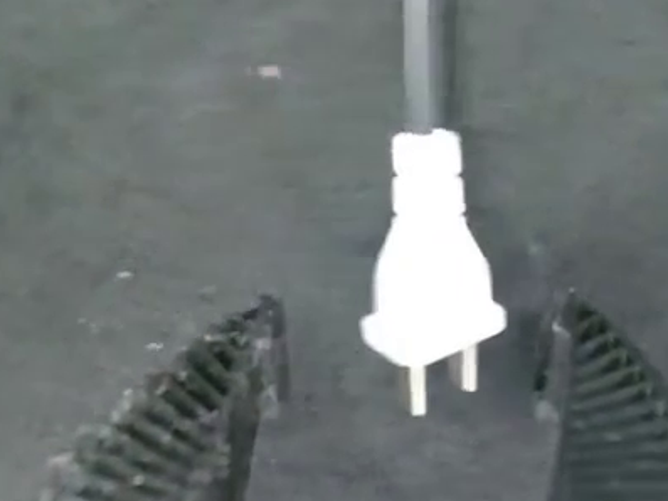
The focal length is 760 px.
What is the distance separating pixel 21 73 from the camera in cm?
12.8

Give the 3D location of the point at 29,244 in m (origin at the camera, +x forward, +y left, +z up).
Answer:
(0.142, 0.056, 0.001)

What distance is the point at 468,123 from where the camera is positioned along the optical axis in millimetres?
130

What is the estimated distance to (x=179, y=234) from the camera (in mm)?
141

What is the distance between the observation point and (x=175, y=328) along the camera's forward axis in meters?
0.149

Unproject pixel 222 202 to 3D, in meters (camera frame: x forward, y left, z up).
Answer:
(0.137, 0.020, 0.009)

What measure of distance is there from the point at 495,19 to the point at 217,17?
0.148ft

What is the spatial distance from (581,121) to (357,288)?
0.050m

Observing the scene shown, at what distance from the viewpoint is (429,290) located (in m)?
0.119

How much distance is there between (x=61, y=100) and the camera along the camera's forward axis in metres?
0.130

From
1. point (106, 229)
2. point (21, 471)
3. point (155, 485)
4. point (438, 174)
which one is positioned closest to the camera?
point (155, 485)

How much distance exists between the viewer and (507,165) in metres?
0.133

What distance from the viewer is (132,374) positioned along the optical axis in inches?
6.06

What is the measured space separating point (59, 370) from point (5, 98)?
0.055 meters

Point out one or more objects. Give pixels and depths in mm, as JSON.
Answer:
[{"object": "white two-prong plug", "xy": [429, 283], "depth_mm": 119}]

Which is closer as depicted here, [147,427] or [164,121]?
[147,427]

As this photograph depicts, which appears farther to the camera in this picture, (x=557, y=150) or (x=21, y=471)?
(x=21, y=471)
